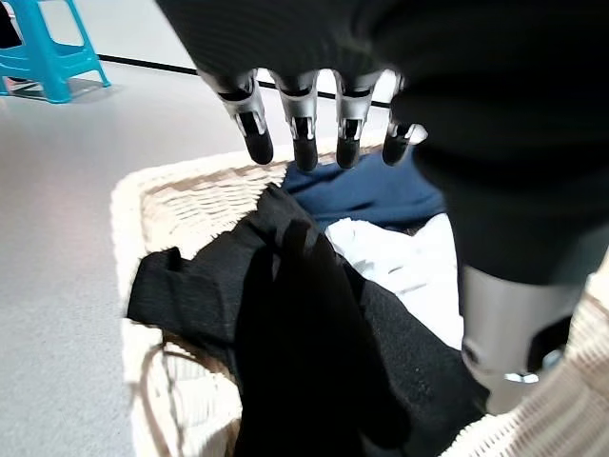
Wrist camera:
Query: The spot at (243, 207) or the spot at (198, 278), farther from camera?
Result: the spot at (243, 207)
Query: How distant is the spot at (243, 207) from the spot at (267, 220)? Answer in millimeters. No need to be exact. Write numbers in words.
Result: seventy-four millimetres
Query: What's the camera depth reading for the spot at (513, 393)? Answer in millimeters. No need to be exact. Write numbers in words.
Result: eighty-eight millimetres
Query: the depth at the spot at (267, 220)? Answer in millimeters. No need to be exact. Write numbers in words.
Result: two hundred forty-two millimetres
